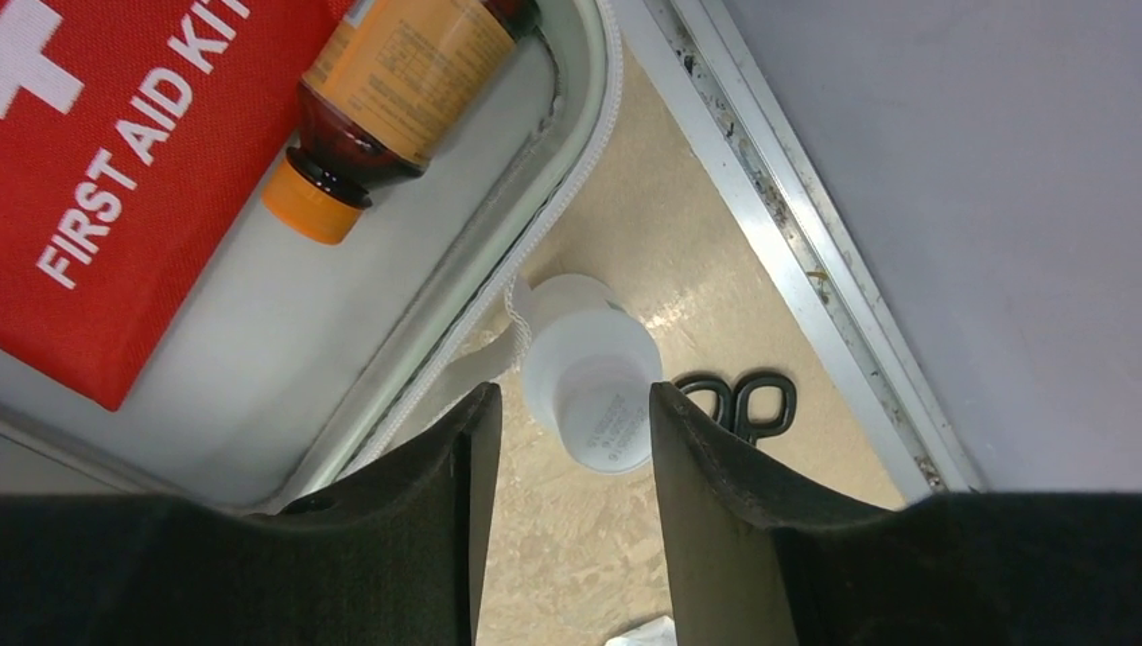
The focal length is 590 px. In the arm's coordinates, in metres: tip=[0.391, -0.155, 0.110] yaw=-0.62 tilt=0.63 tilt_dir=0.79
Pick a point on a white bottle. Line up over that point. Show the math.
White bottle: pixel (594, 388)
Spot straight below the gripper: (573, 383)
Gap right in the picture: about 0.006 m
Gap up in the picture: about -0.001 m
Picture right, in the arm's axes = (cos(yaw), sin(yaw)) = (cos(-0.62), sin(-0.62)) = (0.814, -0.581)
Picture up, in the arm's axes = (-sin(yaw), cos(yaw)) = (0.581, 0.814)
Move = gap right * picture right + gap up * picture up = 0.006 * (0.814, -0.581) + (-0.001) * (0.581, 0.814) = (0.004, -0.004) m
Target = tip + move = (0.391, -0.155) + (0.004, -0.004) = (0.395, -0.159) m
Distance to move = sqrt(0.004^2 + (-0.004)^2) = 0.006 m
Lined up before the move (within 0.02 m)? 0.006 < 0.02, so yes
